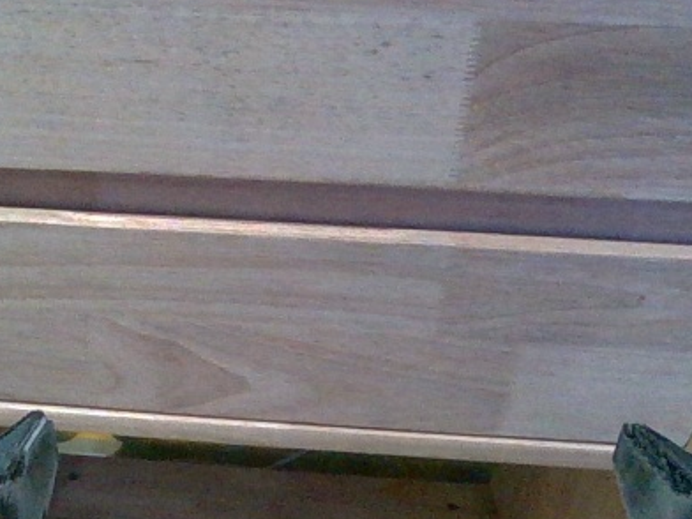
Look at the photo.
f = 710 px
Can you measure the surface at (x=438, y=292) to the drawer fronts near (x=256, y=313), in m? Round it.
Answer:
0.10 m
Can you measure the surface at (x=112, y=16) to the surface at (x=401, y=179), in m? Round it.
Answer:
0.15 m
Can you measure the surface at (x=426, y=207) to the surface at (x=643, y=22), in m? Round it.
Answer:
0.12 m
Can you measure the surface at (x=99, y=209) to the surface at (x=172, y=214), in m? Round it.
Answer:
0.04 m
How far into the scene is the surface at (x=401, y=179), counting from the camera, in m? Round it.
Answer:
0.35 m
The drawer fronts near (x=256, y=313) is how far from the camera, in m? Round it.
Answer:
0.39 m
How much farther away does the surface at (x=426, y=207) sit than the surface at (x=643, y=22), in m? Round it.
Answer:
0.05 m
